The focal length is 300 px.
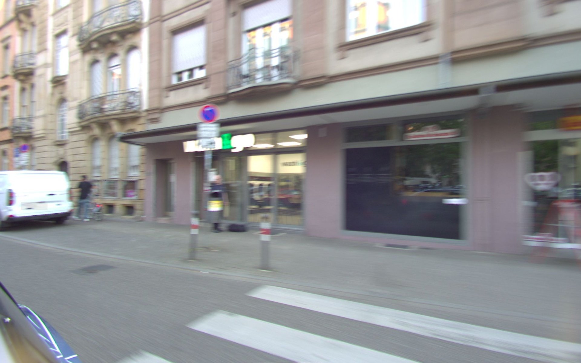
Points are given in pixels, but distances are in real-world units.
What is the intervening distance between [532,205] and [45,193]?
13699mm

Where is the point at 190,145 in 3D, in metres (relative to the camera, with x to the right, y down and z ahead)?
(-3.15, -1.11, 9.95)

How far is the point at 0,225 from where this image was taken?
9.70m

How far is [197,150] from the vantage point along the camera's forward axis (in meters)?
9.80

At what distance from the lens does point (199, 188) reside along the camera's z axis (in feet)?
35.0

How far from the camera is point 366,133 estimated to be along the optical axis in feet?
36.4

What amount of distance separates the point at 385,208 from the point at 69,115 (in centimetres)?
1555

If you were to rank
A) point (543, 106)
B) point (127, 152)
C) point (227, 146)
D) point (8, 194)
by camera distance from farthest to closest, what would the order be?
point (127, 152)
point (8, 194)
point (227, 146)
point (543, 106)

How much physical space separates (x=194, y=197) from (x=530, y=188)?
30.3 ft

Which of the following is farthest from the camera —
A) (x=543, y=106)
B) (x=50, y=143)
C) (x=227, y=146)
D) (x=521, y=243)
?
(x=50, y=143)

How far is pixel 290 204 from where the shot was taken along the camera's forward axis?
9020 mm

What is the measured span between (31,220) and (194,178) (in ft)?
17.7

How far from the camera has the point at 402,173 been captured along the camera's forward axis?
7.01 m

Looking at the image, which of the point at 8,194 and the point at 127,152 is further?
the point at 127,152

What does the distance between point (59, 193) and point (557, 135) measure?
14353 mm

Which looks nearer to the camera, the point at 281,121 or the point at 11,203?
the point at 281,121

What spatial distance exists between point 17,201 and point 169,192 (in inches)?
180

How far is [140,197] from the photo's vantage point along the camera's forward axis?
39.8 feet

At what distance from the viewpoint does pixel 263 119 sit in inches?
308

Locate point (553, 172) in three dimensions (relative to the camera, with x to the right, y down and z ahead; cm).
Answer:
(548, -16, 619)

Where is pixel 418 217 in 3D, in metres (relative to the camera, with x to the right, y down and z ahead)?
(3.02, 0.81, 6.86)

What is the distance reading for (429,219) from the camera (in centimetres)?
677

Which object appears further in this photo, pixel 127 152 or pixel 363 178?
pixel 127 152
